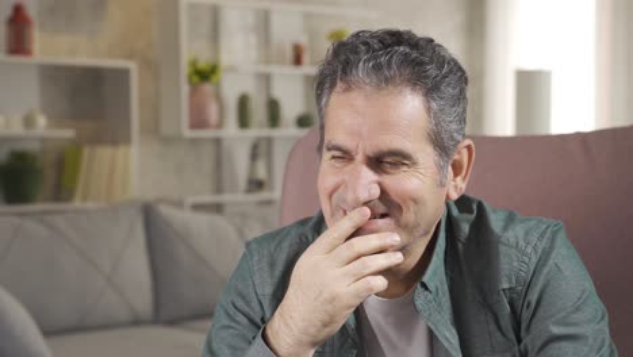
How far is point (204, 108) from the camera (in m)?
5.125
